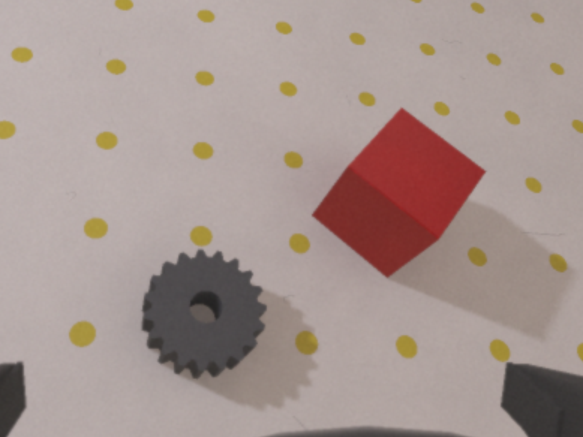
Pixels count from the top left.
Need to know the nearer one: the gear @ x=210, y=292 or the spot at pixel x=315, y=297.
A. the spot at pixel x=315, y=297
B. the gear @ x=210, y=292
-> B.
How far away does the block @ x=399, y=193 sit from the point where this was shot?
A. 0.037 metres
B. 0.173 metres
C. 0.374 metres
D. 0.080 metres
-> B.
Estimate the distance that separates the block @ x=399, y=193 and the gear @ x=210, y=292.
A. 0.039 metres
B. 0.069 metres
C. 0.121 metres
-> B.
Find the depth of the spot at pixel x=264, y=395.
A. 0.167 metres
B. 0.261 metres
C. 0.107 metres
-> A.
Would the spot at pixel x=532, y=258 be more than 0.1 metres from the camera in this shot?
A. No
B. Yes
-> B.
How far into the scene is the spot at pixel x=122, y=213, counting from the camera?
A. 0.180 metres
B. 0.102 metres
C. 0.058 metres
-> A.
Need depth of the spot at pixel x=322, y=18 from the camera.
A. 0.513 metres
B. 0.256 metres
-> B.
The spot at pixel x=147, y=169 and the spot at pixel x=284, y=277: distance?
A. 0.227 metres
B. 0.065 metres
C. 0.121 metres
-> B.
